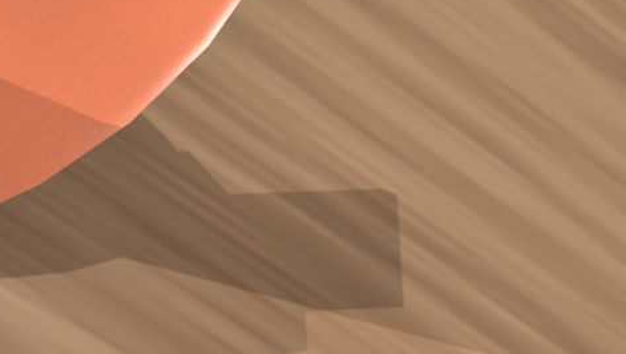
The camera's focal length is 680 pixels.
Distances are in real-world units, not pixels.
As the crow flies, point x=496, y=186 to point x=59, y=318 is 8.9 cm.
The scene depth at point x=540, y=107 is 13.4 cm.
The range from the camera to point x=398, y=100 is 13.2 cm.
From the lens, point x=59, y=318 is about 13.3 cm away.
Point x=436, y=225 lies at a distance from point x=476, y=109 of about 2.4 cm.
